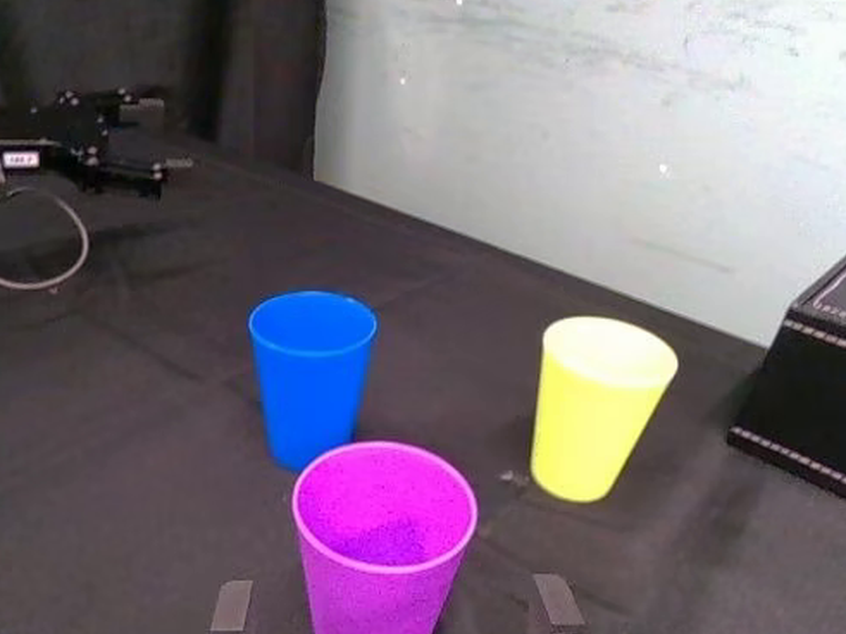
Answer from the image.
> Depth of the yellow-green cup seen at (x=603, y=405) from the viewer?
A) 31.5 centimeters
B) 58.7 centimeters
A
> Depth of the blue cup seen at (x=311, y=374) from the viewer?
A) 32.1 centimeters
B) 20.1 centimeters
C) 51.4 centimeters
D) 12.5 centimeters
A
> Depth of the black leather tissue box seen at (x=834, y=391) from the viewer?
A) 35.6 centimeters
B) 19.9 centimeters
A
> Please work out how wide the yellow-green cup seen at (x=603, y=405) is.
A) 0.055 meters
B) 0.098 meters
A
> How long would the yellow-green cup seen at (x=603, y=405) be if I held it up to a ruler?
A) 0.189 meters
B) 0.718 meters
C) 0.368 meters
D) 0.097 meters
D
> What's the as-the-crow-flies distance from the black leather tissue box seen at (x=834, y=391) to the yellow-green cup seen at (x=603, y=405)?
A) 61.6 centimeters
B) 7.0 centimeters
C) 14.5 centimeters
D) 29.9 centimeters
C
